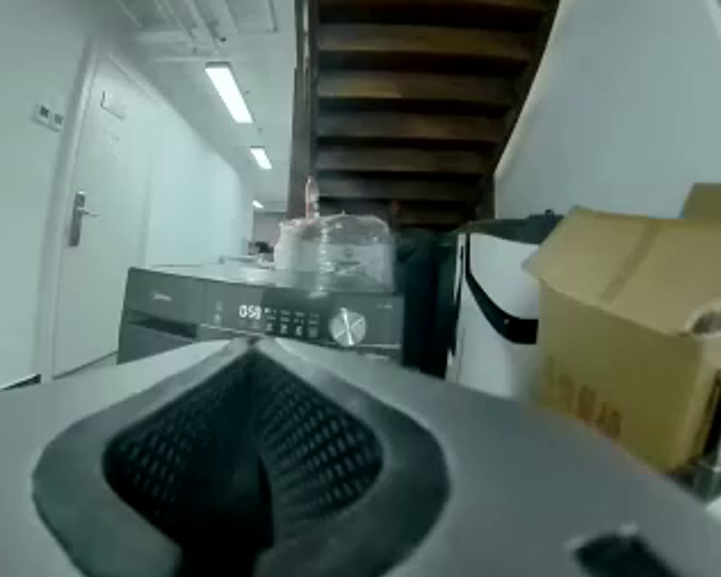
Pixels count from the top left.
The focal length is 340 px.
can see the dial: yep
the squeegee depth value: not in view
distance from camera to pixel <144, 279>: 0.64 metres
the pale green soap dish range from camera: pale green soap dish not visible
